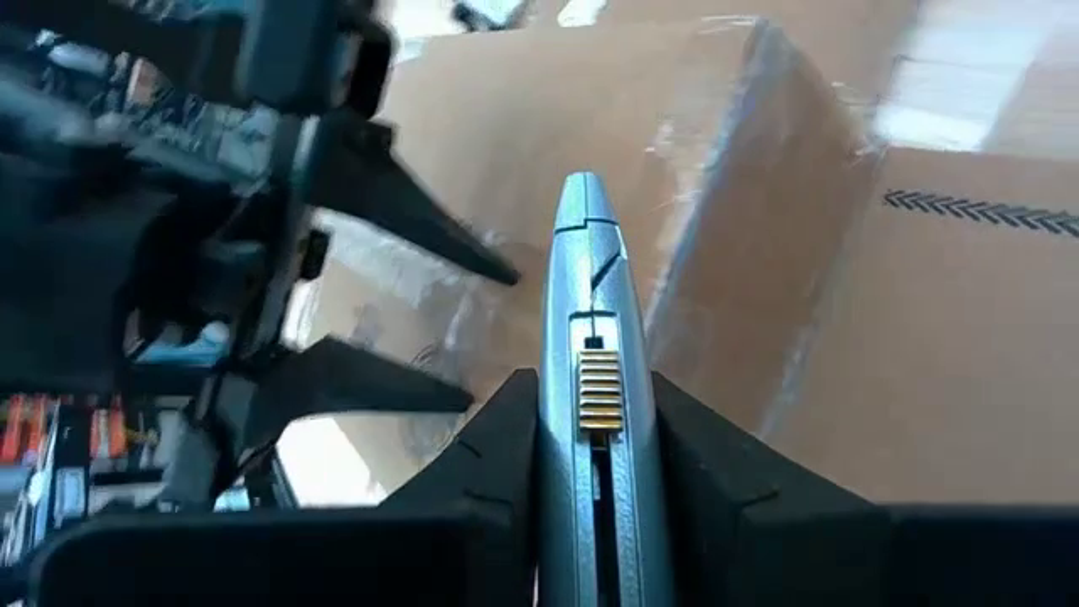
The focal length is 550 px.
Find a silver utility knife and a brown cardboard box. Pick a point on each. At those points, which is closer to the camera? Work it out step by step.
Silver utility knife: at (604, 553), depth ≈ 6.7 cm
Brown cardboard box: at (687, 108), depth ≈ 16.0 cm
Compare the depths: 6.7 < 16.0
Answer: silver utility knife
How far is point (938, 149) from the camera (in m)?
0.18
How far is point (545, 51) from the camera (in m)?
0.21
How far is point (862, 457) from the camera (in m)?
0.18
